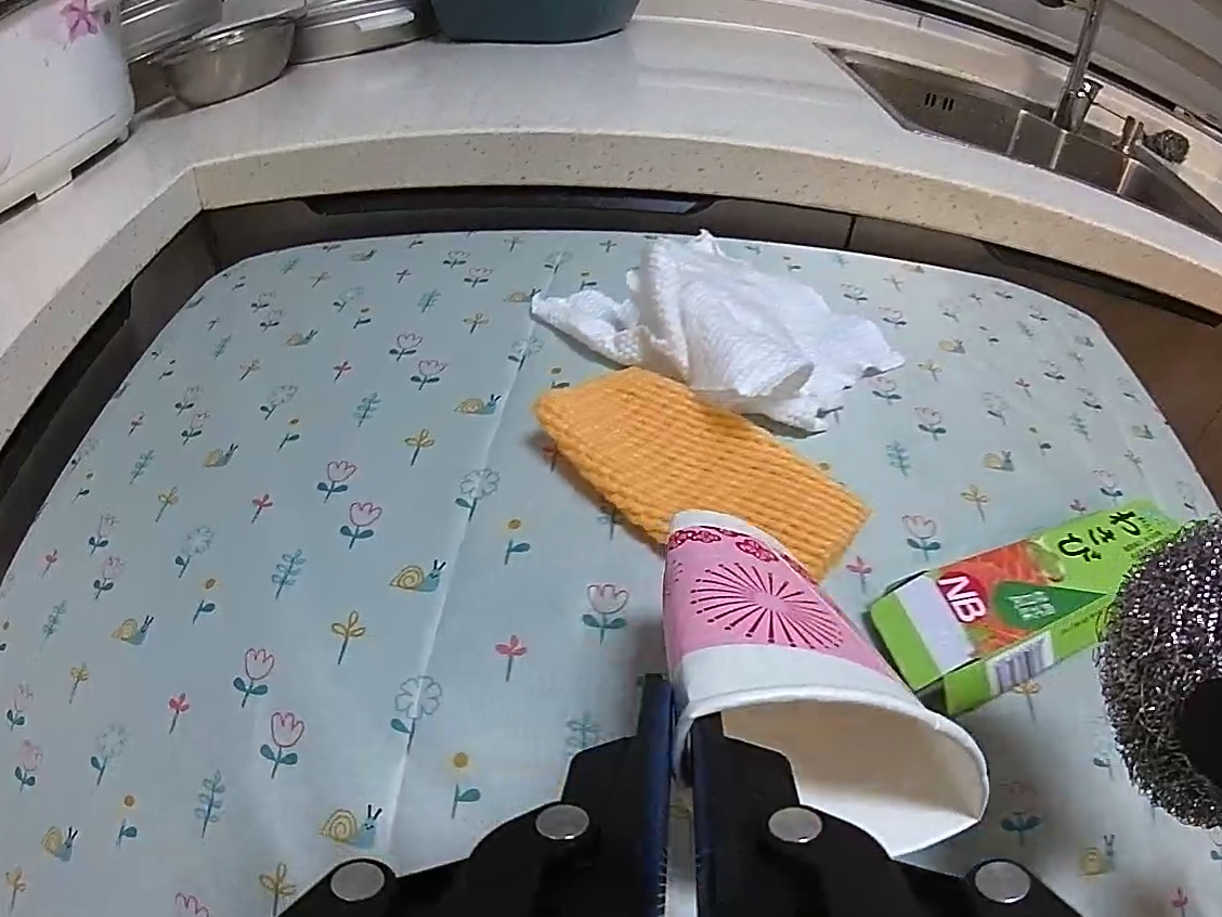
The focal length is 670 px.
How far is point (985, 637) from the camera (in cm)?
21.7
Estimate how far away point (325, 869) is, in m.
0.165
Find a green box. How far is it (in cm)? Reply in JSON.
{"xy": [970, 629], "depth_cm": 22.0}
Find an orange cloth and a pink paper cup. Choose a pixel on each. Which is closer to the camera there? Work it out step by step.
Orange cloth: at (633, 434), depth ≈ 27.0 cm
Pink paper cup: at (759, 648), depth ≈ 12.1 cm
Compare the depths: 12.1 < 27.0
Closer: pink paper cup
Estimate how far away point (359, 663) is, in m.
0.213
